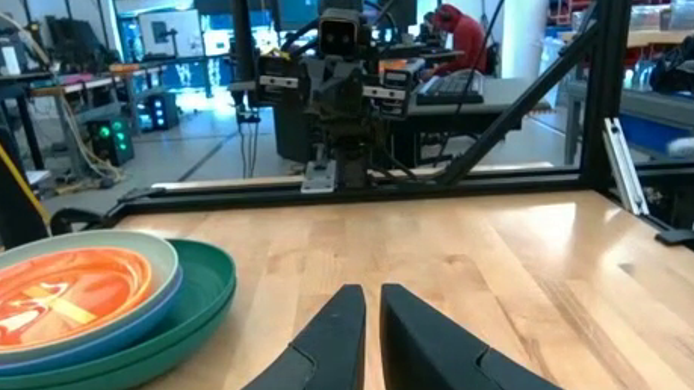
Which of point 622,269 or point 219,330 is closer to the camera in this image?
point 219,330

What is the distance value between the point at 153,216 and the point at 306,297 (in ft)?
1.237

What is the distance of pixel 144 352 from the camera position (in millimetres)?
333

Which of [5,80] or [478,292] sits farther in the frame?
[5,80]

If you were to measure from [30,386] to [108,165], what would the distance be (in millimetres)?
5038

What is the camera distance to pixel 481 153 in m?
0.768

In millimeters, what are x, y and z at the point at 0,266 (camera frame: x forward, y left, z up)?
(430, 320, -66)

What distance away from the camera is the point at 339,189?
0.779 m

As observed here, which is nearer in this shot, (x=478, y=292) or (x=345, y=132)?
(x=478, y=292)

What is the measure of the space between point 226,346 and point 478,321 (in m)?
0.221

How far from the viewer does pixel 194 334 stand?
1.200ft

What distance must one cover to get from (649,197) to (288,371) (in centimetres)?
86.8

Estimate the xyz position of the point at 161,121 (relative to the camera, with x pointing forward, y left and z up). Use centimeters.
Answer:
(576.6, 221.2, 86.5)

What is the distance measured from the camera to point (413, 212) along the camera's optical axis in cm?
70.7

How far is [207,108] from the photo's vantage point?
235.53 inches

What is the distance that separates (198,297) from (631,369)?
357 mm

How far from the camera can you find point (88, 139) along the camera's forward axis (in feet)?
16.425

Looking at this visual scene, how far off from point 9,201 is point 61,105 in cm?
395.3

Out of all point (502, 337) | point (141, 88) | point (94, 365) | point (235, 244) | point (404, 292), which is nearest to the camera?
point (404, 292)

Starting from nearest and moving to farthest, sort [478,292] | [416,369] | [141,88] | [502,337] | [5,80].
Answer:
1. [416,369]
2. [502,337]
3. [478,292]
4. [5,80]
5. [141,88]

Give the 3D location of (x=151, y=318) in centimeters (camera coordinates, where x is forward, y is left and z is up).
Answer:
(36.9, 15.3, -9.6)

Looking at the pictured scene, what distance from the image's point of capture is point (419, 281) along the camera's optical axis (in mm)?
505

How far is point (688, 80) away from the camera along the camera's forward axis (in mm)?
933
